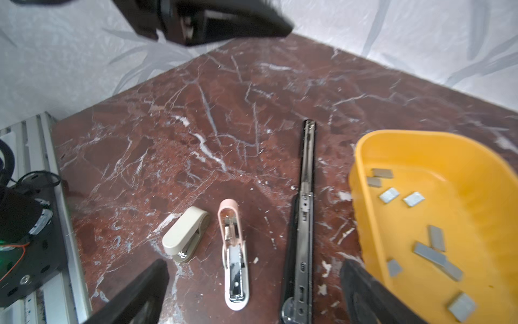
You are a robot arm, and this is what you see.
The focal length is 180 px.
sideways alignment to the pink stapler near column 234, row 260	Left: 0.019 m.
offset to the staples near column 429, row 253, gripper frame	Right: 0.210 m; down: 0.098 m; forward: 0.083 m.
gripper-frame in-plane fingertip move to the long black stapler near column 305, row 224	Right: 0.069 m; down: 0.079 m.
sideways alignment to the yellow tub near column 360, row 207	Right: 0.135 m.
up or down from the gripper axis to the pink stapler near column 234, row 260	Down.
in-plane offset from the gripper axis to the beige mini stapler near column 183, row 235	Left: 0.079 m; down: 0.081 m.
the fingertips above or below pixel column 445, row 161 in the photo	Below.
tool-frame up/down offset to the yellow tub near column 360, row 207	Down: 0.060 m.
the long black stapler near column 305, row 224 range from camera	0.229 m.
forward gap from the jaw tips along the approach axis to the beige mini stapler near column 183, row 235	0.095 m.
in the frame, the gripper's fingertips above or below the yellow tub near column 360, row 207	Below.
